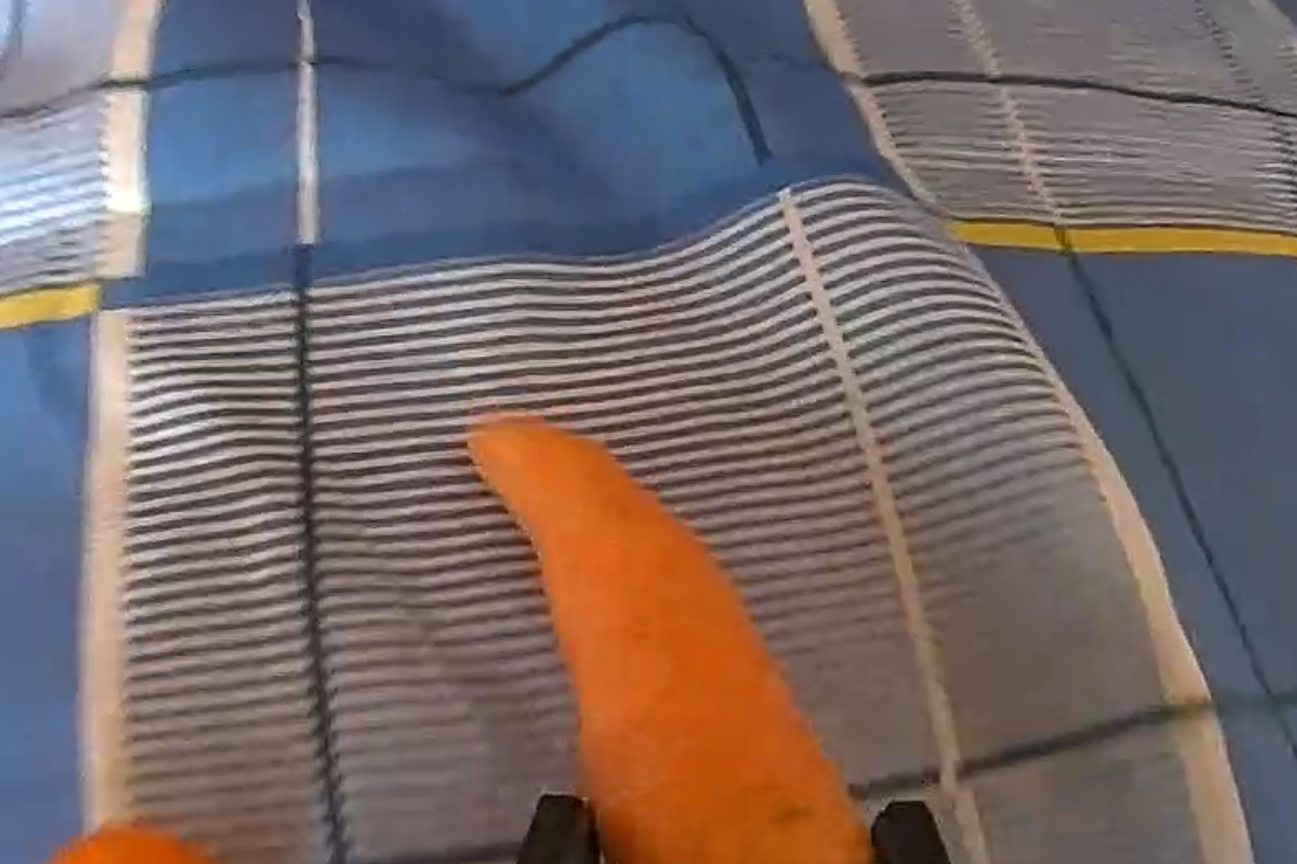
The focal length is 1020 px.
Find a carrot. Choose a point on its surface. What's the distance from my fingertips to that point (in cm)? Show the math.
Where the fingertips would meet: at (726, 824), depth ≈ 13.1 cm
Carrot: at (732, 836), depth ≈ 10.7 cm
Forward = object depth - fingertip depth = 10.7 - 13.1 = -2.4 cm
Right of the fingertips ≈ 0.1 cm
Down from the fingertips ≈ -0.5 cm
Straight-line distance = √(forward² + right² + down²) = √((-2.4)² + 0.1² + (-0.5)²) = 2.5 cm
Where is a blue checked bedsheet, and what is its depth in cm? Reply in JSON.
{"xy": [1172, 418], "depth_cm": 19.4}
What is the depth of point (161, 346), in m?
0.159
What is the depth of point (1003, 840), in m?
0.151
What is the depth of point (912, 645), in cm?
16.2
